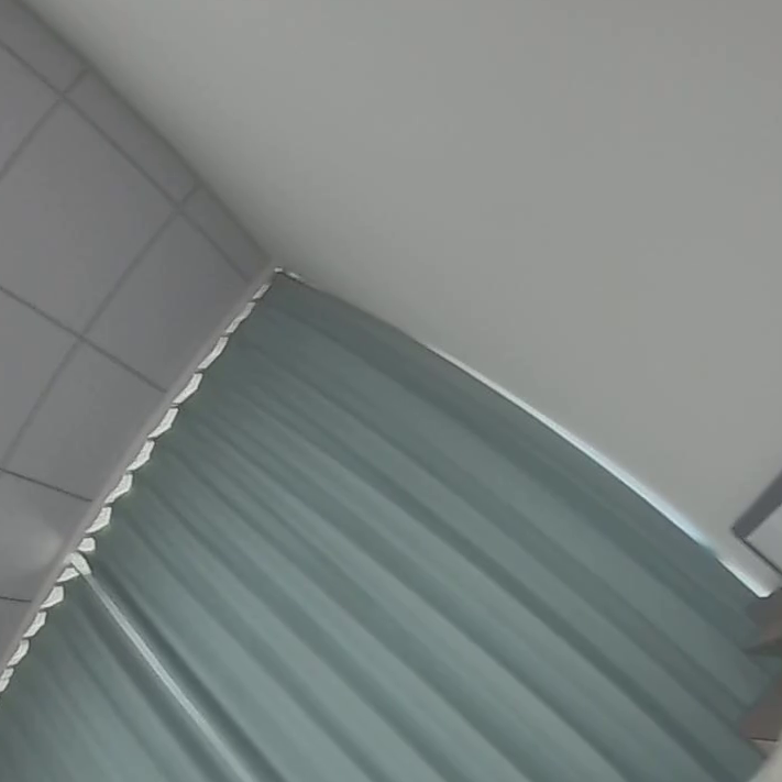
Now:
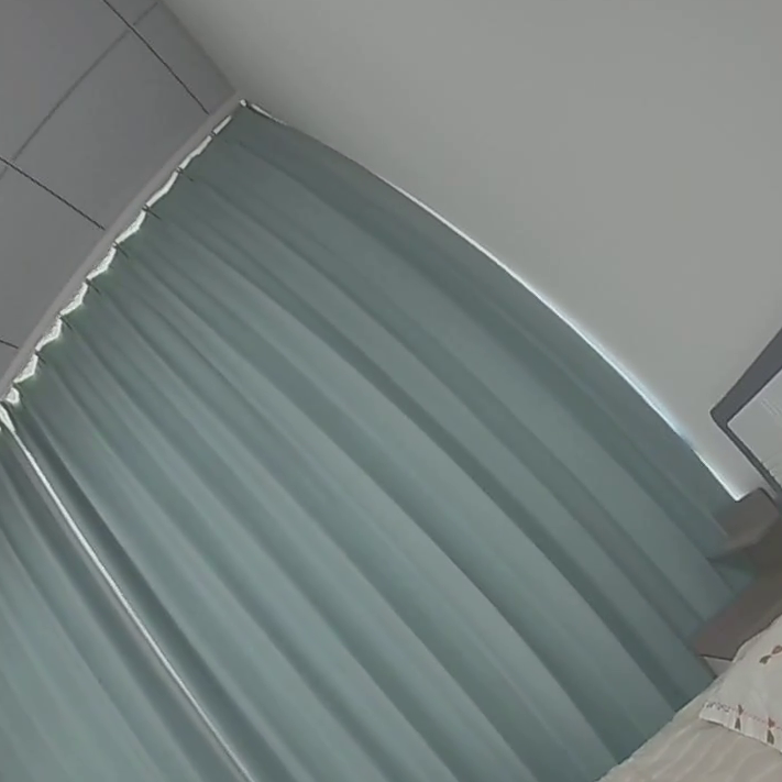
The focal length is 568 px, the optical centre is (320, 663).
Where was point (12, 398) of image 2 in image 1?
[87, 547]
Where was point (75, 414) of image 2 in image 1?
[149, 561]
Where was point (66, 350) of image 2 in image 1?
[137, 502]
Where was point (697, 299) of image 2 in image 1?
[713, 443]
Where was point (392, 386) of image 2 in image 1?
[446, 527]
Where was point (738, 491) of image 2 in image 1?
[763, 590]
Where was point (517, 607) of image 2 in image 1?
[579, 715]
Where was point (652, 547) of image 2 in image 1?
[693, 646]
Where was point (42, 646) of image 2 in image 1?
[130, 778]
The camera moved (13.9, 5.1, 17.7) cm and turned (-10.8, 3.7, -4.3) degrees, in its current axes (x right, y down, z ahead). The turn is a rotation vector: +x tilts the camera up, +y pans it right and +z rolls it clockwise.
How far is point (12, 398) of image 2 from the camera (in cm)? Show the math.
Same point in image 1: (87, 547)
Lens distortion: too large to triangulate
Depth ≈ 214.7 cm
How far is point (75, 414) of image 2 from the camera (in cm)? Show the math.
Same point in image 1: (149, 561)
Lens distortion: too large to triangulate
Depth ≈ 200.9 cm
